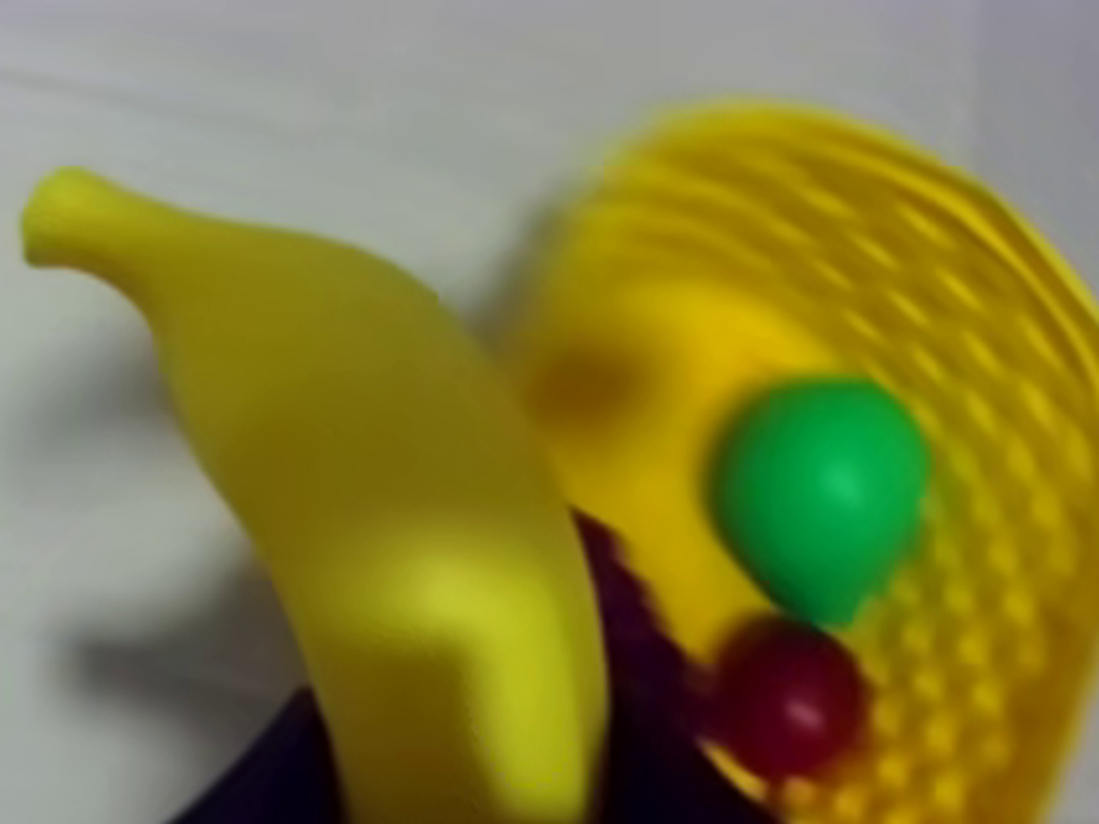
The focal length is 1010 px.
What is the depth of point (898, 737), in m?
0.278
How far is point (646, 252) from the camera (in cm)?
28.7
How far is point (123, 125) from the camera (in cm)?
27.8
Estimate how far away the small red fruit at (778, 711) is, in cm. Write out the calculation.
True size ≈ 4.4 cm
Opposite edges: (736, 761), (837, 642)
Apparent size = √((837 − 736)² + (761 − 642)²) = 156 px
Depth = focal length × true size / apparent size = 1010 × 4.4 / 156 = 28.5 cm
